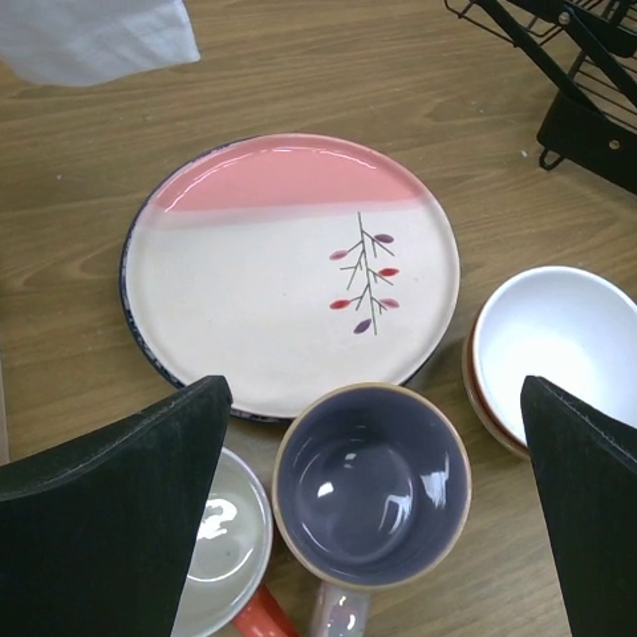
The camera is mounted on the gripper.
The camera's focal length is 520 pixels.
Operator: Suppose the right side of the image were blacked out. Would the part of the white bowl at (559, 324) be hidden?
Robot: yes
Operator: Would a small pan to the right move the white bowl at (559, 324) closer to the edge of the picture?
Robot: no
